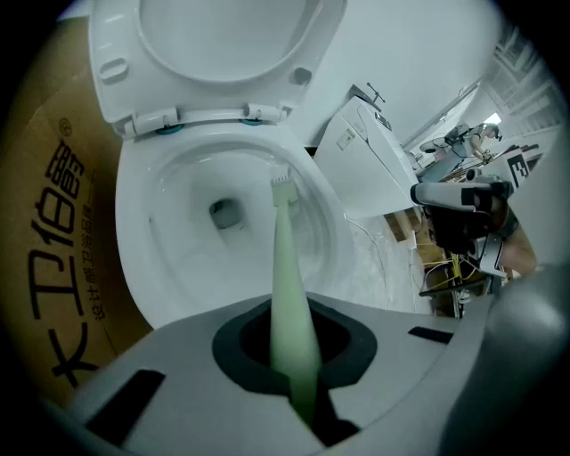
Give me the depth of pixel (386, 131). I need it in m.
~0.488 m
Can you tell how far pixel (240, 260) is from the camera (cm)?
~29.6 cm
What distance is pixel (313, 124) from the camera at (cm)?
~64.3 cm
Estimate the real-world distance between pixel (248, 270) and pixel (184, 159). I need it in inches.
~10.1 in
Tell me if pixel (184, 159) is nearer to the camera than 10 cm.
No
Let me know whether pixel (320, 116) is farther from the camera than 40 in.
No
